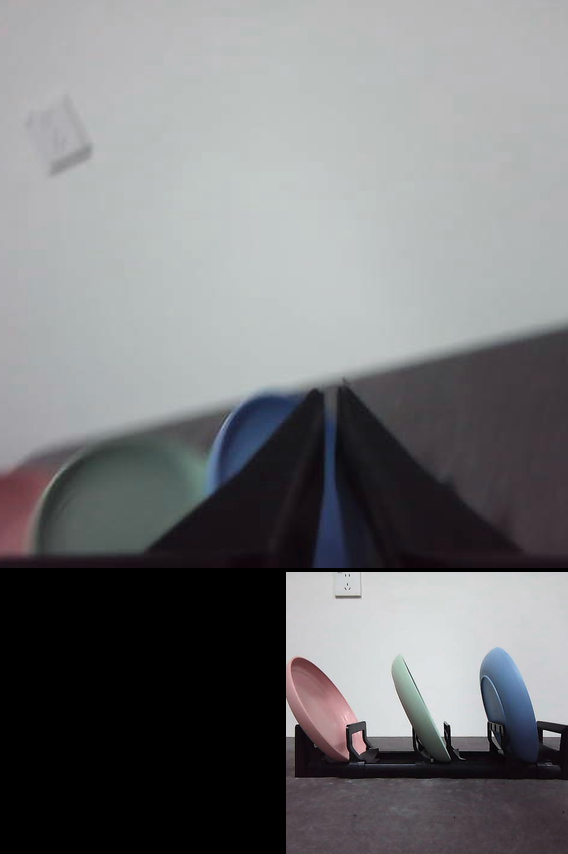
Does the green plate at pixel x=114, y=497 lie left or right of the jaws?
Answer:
Left.
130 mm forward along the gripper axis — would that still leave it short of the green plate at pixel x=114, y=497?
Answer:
Yes.
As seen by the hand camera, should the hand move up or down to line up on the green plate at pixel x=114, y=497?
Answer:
Down.
